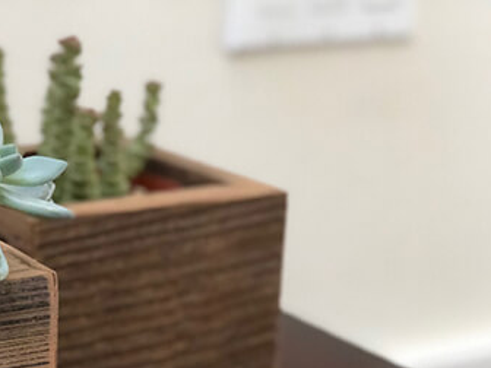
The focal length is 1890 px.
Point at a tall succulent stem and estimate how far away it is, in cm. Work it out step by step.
Position in the image: (62, 107)
Edges: (56, 199), (69, 37)
Apparent size = √((69 − 56)² + (199 − 37)²) = 163 px
Actual size ≈ 6.1 cm
Distance from the camera = focal length × actual size / apparent size = 1890 × 6.1 / 163 = 70.7 cm
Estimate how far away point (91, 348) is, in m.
0.70
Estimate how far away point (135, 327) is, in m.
0.71
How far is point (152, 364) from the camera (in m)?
0.72
